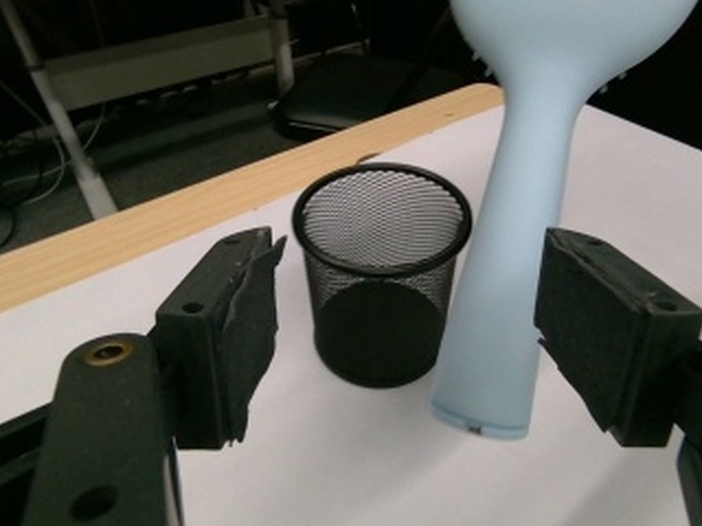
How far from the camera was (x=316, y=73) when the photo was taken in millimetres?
1151

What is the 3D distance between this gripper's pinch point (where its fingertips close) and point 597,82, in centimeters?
8.6

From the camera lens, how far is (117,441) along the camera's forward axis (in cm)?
5.6

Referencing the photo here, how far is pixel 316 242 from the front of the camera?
0.270m

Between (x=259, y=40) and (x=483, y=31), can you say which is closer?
(x=483, y=31)

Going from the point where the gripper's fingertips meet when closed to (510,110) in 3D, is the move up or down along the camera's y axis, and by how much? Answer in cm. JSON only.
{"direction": "up", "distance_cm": 5.5}

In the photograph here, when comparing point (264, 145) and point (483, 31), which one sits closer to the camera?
point (483, 31)

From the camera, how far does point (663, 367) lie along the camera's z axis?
70mm

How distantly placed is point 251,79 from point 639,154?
1982 mm

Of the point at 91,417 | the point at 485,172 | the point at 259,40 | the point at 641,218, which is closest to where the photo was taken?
the point at 91,417

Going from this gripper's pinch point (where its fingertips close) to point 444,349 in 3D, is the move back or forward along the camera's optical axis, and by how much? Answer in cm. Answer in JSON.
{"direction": "forward", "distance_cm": 3.0}

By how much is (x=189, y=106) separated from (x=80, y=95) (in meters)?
0.572

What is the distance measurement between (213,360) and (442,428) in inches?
8.23

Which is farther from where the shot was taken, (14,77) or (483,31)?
(14,77)

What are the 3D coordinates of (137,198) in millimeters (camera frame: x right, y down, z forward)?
(-661, -201, 1505)

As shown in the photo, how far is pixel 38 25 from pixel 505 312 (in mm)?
1748

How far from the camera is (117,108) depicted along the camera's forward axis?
6.221 feet

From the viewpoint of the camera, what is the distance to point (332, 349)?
272 mm

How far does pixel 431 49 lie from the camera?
32.69 inches

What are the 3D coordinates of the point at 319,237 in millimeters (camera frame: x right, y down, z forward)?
(-17, -14, 270)

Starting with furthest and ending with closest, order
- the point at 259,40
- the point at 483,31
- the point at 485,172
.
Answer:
the point at 259,40
the point at 485,172
the point at 483,31

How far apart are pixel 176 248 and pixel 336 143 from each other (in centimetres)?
22.6

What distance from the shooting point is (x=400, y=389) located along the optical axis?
0.903 feet

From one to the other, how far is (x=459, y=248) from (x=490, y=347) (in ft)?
0.311

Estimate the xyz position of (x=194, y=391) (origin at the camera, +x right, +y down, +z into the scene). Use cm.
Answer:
(-2.5, 2.0, 7.6)

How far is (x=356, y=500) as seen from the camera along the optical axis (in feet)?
0.757

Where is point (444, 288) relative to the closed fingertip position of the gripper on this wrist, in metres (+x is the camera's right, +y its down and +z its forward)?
(0.031, 0.006, 0.127)
